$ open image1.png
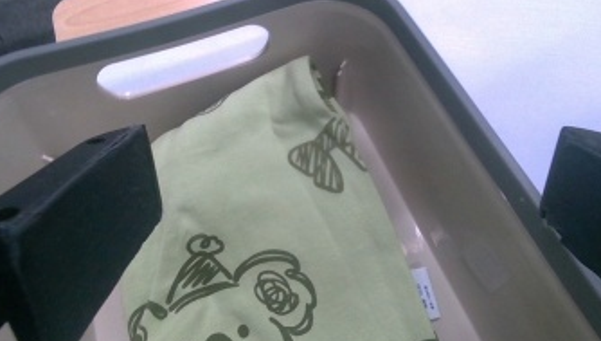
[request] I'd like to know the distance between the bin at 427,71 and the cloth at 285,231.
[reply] 9.2 cm
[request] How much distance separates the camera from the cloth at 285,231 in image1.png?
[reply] 17.5 cm
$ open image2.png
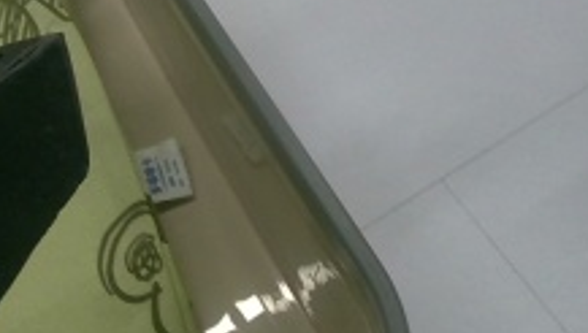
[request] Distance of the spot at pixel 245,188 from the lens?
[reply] 21.7 cm
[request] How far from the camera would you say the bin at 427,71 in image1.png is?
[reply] 15.9 cm
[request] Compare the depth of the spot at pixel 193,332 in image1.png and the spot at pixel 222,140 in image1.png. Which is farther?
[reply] The spot at pixel 222,140 in image1.png
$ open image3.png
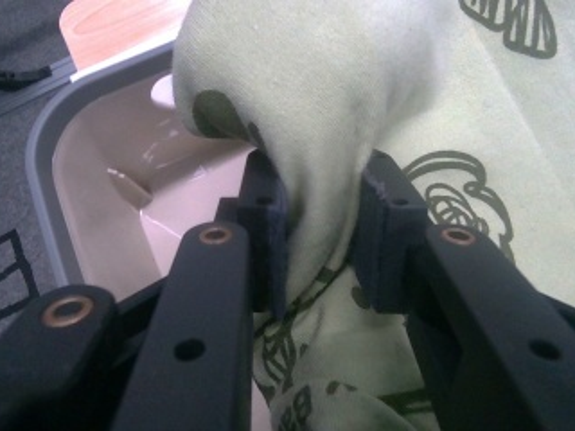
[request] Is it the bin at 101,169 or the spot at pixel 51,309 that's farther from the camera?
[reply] The bin at 101,169
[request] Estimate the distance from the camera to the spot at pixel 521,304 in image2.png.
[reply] 20.7 cm
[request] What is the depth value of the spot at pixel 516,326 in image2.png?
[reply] 20.4 cm
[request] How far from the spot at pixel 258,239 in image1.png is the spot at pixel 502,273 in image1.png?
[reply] 10.2 cm
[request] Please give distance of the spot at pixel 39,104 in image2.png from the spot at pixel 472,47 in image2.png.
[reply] 21.9 cm
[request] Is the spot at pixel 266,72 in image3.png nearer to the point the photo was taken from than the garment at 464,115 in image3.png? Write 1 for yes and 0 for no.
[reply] 1
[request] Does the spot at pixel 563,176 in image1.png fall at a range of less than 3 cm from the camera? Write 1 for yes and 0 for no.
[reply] 0
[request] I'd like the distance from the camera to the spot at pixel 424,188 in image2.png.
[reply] 22.8 cm
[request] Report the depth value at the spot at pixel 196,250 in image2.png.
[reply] 21.5 cm
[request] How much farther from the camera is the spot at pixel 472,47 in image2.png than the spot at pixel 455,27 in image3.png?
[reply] 13.6 cm
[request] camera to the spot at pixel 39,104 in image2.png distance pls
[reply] 7.9 cm
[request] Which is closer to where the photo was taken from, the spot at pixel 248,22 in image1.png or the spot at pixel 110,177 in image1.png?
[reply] The spot at pixel 110,177 in image1.png
